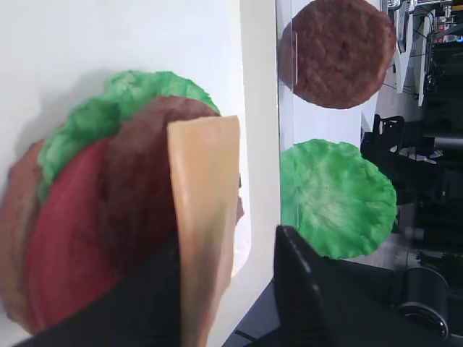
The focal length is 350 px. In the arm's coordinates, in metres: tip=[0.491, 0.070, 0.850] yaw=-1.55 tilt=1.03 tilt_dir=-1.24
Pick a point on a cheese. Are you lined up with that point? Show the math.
Cheese: pixel (205, 210)
Spot straight below the gripper: (217, 235)
Offset right in the picture ≈ -0.007 m
Offset up in the picture ≈ 0.011 m
Picture right, in the arm's axes = (cos(yaw), sin(yaw)) = (cos(-1.55), sin(-1.55)) = (0.021, -1.000)
Picture up, in the arm's axes = (-sin(yaw), cos(yaw)) = (1.000, 0.021)
Move = offset right * picture right + offset up * picture up = -0.007 * (0.021, -1.000) + 0.011 * (1.000, 0.021) = (0.011, 0.007) m
Goal = tip + move = (0.491, 0.070) + (0.011, 0.007) = (0.502, 0.077) m
Length of the move = sqrt(0.011^2 + 0.007^2) = 0.013 m
Lined up (within 0.02 m)? 0.013 < 0.02, so yes
